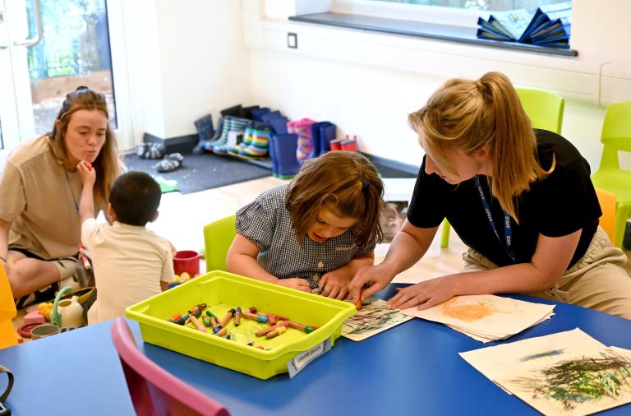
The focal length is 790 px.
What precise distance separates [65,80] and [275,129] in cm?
140

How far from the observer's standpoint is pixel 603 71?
347 cm

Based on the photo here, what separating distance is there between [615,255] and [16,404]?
1.51 metres

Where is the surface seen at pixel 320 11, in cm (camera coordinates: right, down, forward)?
(3, -129, 518)

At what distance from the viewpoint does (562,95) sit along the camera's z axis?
3676mm

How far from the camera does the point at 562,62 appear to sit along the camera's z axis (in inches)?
142

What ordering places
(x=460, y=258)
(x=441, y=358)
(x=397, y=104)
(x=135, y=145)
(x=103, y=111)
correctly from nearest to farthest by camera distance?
(x=441, y=358) < (x=103, y=111) < (x=460, y=258) < (x=397, y=104) < (x=135, y=145)

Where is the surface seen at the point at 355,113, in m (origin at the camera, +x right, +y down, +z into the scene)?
(0.25, -0.58, 4.86)

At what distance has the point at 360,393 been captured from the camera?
4.64ft

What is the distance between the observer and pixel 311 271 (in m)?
2.10

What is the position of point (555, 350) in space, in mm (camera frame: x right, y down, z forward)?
(476, 283, 1560)

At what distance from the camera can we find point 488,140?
1.74 metres

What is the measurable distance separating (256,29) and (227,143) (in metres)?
0.81

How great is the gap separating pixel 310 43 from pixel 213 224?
10.0 ft

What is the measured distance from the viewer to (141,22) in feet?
17.0

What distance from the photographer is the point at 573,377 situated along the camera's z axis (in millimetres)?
1463

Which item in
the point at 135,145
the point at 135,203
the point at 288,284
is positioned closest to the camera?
the point at 288,284

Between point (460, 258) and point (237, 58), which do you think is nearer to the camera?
point (460, 258)

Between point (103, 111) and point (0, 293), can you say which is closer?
point (0, 293)

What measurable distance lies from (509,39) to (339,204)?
2.33 meters

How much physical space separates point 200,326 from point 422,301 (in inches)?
20.2

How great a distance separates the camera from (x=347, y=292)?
6.13 ft

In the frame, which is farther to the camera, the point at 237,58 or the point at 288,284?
the point at 237,58
